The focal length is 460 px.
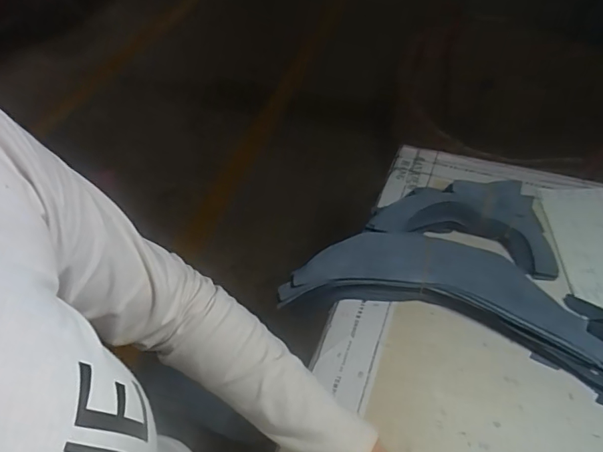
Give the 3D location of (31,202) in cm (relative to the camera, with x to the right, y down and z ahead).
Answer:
(-12.3, -1.1, 21.0)

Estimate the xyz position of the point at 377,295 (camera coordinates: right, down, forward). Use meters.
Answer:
(0.091, 0.084, 0.548)

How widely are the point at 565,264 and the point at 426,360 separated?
0.776 feet

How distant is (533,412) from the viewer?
46.2cm

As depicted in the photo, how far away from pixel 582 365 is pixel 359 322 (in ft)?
0.762

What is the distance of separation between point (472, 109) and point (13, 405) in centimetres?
173.5

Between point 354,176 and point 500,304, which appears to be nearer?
point 500,304

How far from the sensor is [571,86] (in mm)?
1483

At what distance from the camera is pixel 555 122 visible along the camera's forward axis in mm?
1601

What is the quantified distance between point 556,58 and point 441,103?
15.66 inches

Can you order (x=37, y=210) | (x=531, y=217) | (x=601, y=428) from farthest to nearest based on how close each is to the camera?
(x=531, y=217)
(x=601, y=428)
(x=37, y=210)

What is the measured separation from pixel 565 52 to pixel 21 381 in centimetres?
164.2

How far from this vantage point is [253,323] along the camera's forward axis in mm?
400

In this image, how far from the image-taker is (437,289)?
0.517m

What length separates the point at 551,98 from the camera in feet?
5.013

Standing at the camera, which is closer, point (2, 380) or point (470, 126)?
point (2, 380)

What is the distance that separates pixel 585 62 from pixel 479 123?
38.1cm

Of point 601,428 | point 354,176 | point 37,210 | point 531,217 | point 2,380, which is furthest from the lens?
point 354,176

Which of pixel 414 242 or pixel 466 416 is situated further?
pixel 414 242

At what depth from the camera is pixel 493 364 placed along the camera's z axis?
19.50 inches

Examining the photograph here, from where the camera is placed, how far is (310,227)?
2.370 m

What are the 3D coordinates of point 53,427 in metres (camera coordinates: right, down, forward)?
(-0.091, 0.074, 0.168)

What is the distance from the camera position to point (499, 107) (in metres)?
1.612
